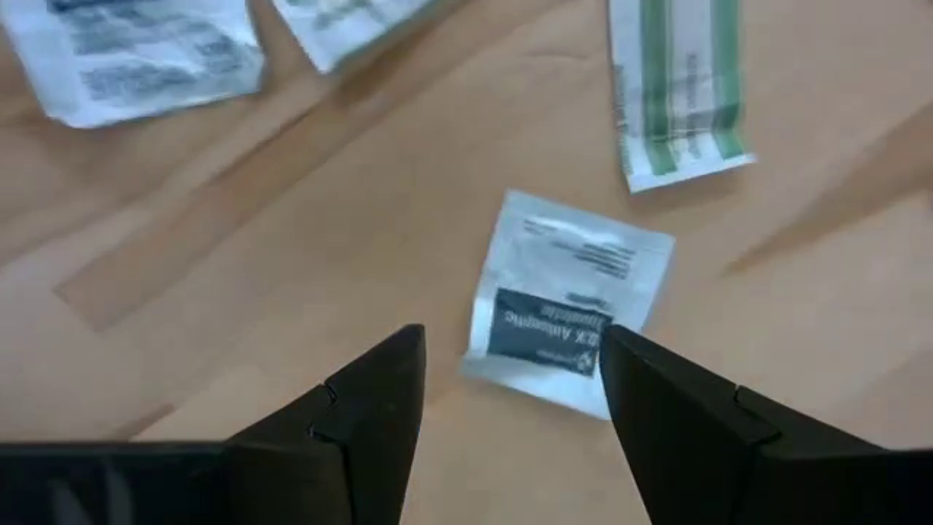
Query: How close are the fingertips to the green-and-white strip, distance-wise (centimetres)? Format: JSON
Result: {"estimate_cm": 7.9}
